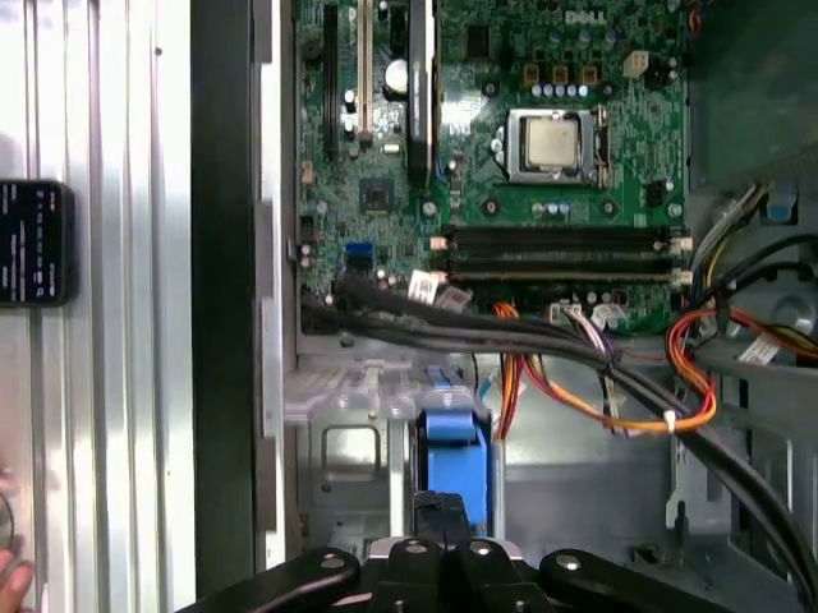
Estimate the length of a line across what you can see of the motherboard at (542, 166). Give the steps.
Real span ≈ 24.3 cm
Endpoints: (300, 166), (684, 166)
Apparent span = 684 - 300 = 384 px
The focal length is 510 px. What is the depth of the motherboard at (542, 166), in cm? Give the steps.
Depth = focal length · real span / apparent span = 510 · 24.3 / 384 = 32.3 cm
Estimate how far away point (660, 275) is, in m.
0.307
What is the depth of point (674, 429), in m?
0.235
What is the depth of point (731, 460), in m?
0.228
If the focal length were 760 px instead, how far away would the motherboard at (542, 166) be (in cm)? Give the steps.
Depth = focal length · real span / apparent span = 760 · 24.3 / 384 = 48.1 cm
